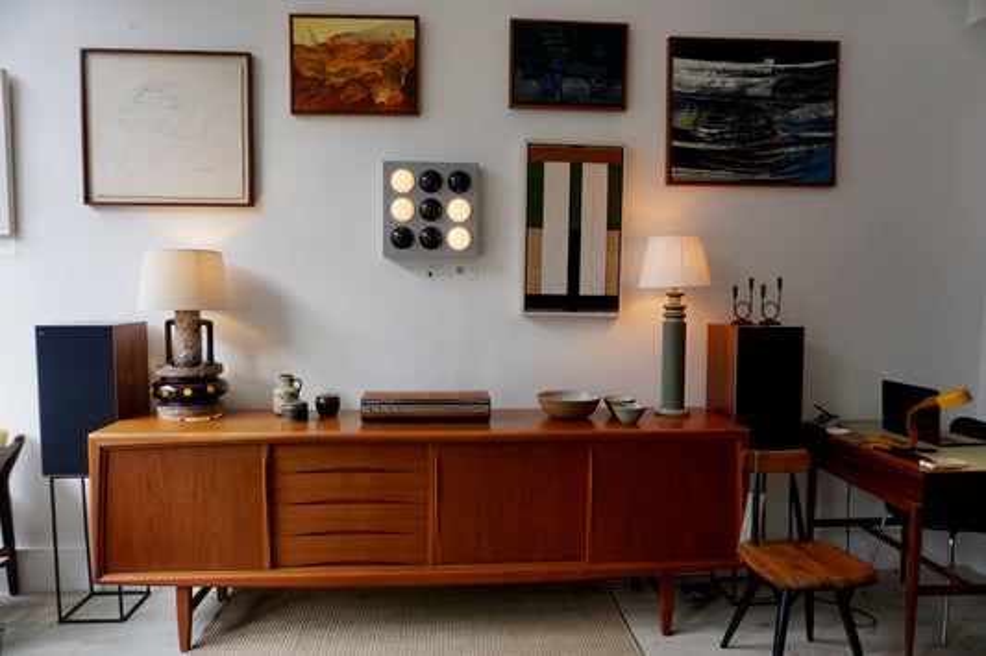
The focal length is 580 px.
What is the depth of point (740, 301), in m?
3.043
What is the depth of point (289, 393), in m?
2.682
